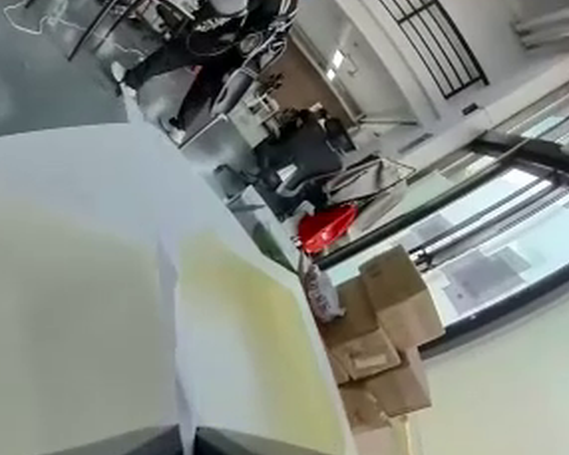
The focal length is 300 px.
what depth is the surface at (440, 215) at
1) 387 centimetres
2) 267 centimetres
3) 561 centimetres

2)

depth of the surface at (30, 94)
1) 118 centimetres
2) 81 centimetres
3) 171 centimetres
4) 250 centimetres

1)

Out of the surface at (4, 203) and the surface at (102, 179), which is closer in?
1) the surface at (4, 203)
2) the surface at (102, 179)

1)

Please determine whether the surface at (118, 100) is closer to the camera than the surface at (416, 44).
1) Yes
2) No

1)

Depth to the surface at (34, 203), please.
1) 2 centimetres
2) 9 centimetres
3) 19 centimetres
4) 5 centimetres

3)

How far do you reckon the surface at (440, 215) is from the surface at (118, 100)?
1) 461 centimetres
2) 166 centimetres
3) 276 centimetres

3)

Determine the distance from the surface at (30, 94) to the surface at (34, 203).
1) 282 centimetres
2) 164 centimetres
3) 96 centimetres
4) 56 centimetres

2)

